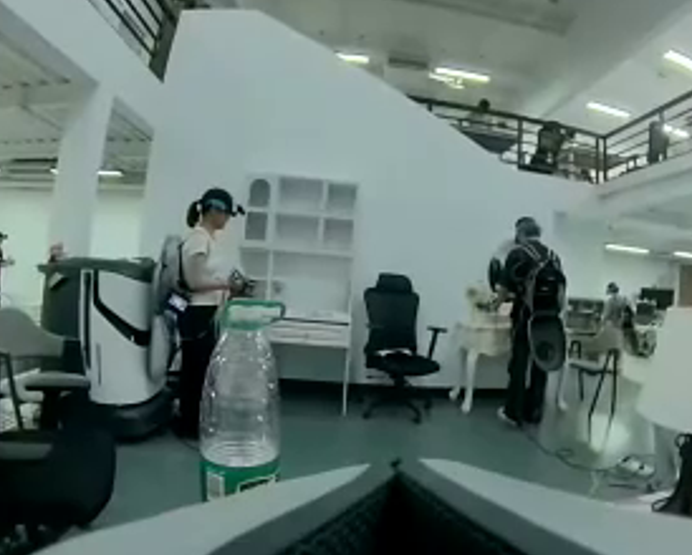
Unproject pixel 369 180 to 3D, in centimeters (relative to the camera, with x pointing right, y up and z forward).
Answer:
(20.7, 88.1, 339.2)

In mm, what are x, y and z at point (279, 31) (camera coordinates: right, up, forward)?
(-699, 2392, 3367)

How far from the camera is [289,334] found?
107.48 inches

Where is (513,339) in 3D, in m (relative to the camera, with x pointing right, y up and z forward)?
(1.387, -0.523, 2.968)

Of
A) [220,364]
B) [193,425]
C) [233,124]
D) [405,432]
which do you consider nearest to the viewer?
[220,364]

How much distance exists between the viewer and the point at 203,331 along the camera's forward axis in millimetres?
2210

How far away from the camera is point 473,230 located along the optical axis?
3.516m

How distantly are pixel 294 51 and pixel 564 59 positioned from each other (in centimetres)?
549.1

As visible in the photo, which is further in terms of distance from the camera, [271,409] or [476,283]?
[476,283]

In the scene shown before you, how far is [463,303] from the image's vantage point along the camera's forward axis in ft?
11.478

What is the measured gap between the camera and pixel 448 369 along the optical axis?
3.444 m

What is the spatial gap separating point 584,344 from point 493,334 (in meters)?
1.155

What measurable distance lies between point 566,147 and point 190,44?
5432 millimetres

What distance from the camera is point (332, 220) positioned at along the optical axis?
129.45 inches

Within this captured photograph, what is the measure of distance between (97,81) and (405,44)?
20.831ft

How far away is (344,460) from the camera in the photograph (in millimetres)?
2226

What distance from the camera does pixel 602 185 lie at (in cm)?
481.4

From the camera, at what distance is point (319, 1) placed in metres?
6.081

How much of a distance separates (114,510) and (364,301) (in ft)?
7.632

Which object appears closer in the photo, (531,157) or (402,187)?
(402,187)

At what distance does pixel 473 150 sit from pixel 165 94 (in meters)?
3.054

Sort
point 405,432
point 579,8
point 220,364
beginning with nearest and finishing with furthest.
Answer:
point 220,364, point 405,432, point 579,8

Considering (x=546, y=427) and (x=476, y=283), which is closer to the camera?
(x=546, y=427)
